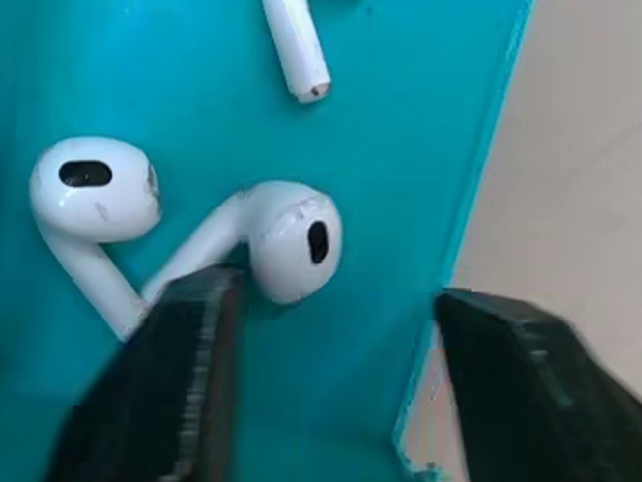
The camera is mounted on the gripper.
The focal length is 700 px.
Prompt: What's the range from the camera to the spot at pixel x=162, y=363?
(A) 0.08 metres (B) 0.11 metres
Response: A

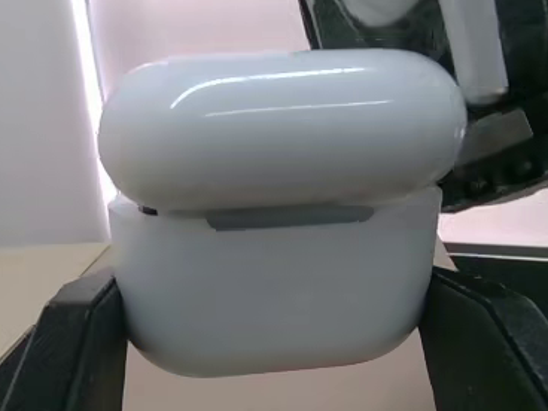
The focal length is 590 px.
Prompt: What's the range from the camera to the white case at x=274, y=231?
(A) 0.08 metres (B) 0.12 metres
Response: A

